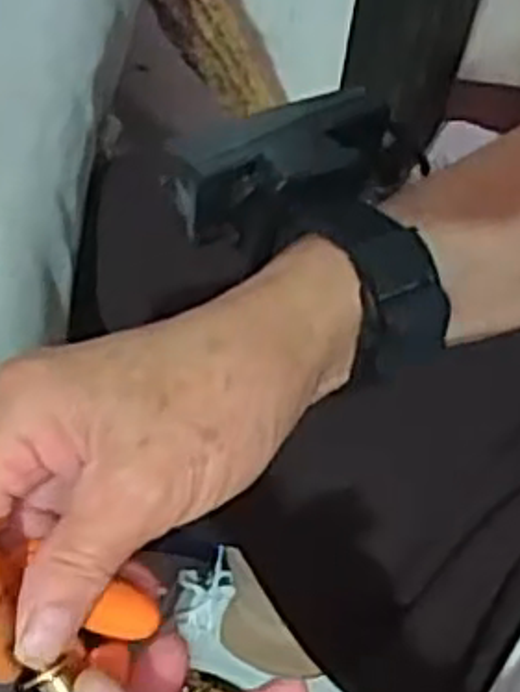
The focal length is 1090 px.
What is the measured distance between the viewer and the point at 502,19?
172.9 centimetres

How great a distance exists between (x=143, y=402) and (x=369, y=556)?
275 mm

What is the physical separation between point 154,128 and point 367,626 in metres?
0.587

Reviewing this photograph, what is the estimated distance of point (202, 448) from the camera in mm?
291

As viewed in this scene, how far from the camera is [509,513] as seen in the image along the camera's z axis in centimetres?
50.6

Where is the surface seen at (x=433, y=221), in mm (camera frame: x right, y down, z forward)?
(51, -37, 337)

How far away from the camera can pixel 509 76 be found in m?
1.187

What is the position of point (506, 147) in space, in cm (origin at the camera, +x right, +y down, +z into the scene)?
(7.8, -6.3, 36.4)

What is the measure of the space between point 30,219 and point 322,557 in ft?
0.712

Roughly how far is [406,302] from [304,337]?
0.036 m

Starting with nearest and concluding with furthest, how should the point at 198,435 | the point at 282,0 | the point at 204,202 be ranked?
the point at 198,435 → the point at 204,202 → the point at 282,0

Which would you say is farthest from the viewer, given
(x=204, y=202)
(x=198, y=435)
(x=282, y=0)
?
(x=282, y=0)

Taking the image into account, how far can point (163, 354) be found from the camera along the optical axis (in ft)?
0.971

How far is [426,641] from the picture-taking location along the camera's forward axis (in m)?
0.505

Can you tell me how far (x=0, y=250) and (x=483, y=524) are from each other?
0.252m

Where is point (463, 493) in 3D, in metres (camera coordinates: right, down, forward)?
(0.095, 0.070, 0.518)

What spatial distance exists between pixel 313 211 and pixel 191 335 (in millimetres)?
60

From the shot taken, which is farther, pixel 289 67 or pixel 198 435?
pixel 289 67

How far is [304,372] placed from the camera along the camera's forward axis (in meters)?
0.305

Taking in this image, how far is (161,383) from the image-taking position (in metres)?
0.291

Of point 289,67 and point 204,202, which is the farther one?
point 289,67

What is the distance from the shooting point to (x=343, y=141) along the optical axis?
0.342m

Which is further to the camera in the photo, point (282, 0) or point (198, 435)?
point (282, 0)
